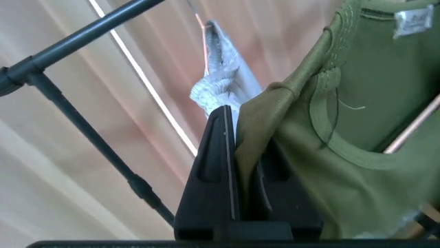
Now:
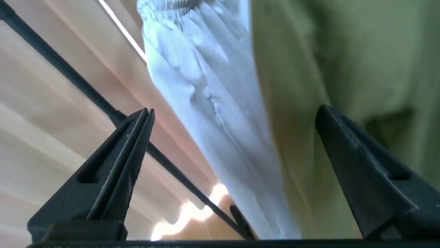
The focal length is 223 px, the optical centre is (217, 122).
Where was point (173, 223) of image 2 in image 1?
out of view
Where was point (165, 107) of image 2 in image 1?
[180, 157]
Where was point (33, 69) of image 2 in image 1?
[65, 118]
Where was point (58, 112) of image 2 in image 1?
[80, 156]
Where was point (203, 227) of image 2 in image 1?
out of view
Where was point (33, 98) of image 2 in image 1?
[60, 142]
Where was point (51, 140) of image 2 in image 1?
[69, 181]
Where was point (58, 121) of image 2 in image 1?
[79, 164]
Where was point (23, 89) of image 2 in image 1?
[54, 134]
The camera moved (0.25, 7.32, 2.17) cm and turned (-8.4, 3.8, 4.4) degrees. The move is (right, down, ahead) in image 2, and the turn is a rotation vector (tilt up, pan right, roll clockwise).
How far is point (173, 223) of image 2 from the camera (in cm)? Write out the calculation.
Same point in image 1: out of view, so can't triangulate
Depth ≈ 121.6 cm
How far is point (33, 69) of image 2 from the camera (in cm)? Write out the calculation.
Same point in image 1: (65, 118)
Lens distortion: small
Without the rotation = (65, 118) rotated by (8.4, -3.8, -4.4) degrees = (39, 97)
Disparity in y = 97 - 69 = 28 px
Pixels from centre = 97 - 122 = -25 px
Depth = (focal length × move down - pixels from centre × move ahead) / disparity = (223 × 7.32 - (-25) × 2.17) / 28 = (1632.36 - (-54.25)) / 28 = 1686.61 / 28 = 60.2 cm
